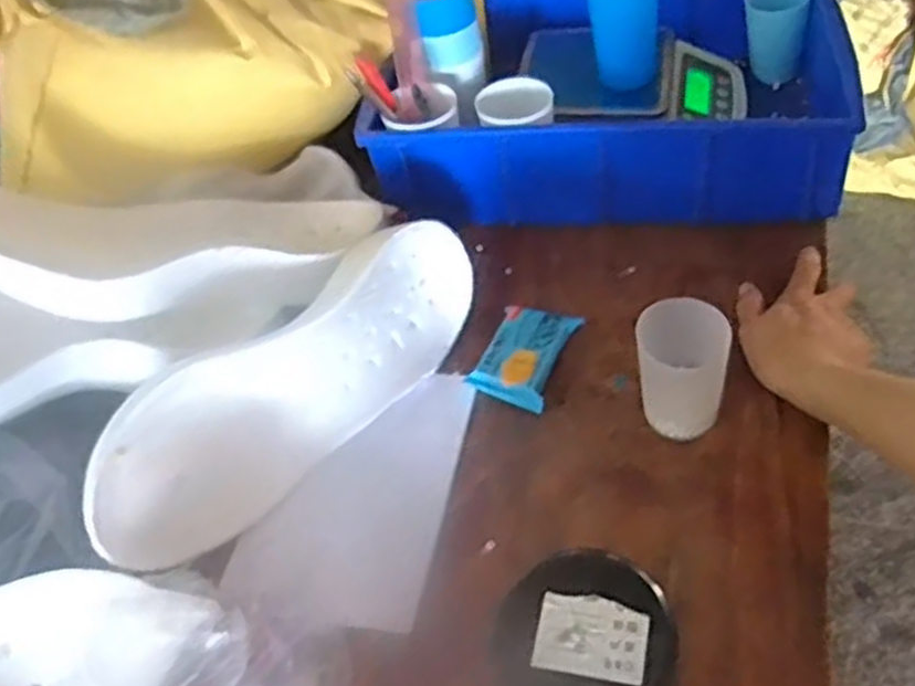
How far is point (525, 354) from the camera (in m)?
0.616
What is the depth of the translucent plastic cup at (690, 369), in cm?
56.0
